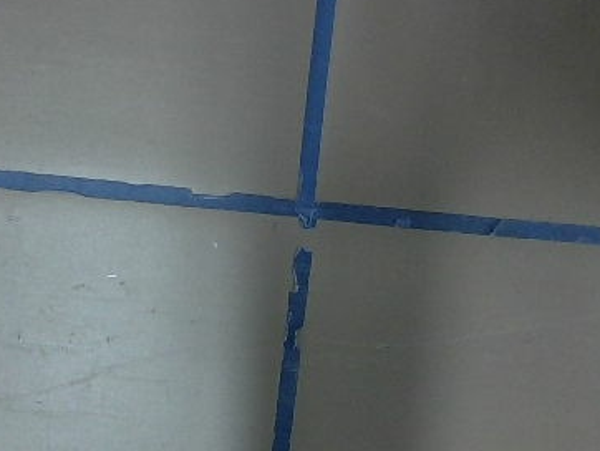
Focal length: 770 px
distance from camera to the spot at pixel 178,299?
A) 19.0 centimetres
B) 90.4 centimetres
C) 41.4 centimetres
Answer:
C
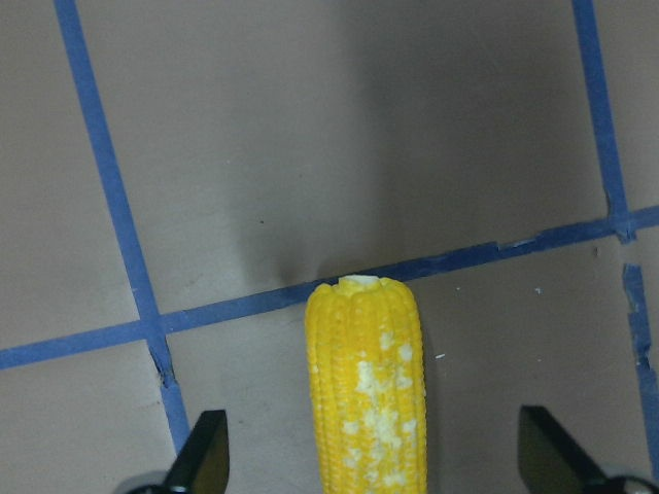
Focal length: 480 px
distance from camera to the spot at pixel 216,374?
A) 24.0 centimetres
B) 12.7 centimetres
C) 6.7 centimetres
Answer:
A
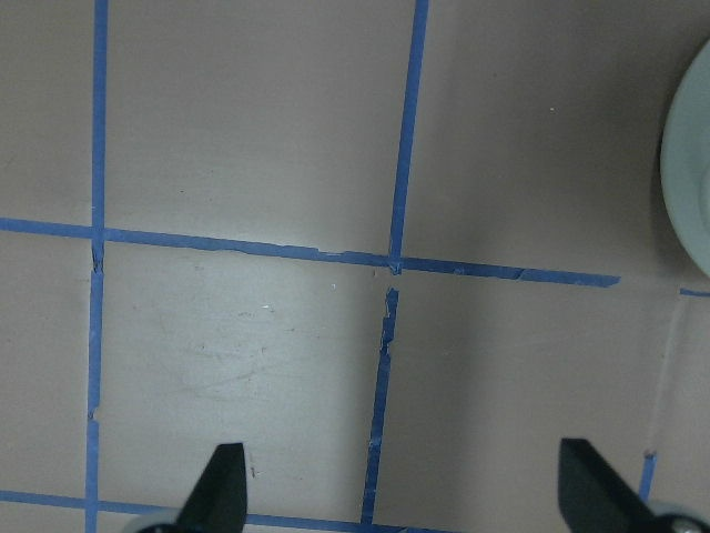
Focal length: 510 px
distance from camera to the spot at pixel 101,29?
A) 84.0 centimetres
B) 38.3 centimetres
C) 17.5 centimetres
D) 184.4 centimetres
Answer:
B
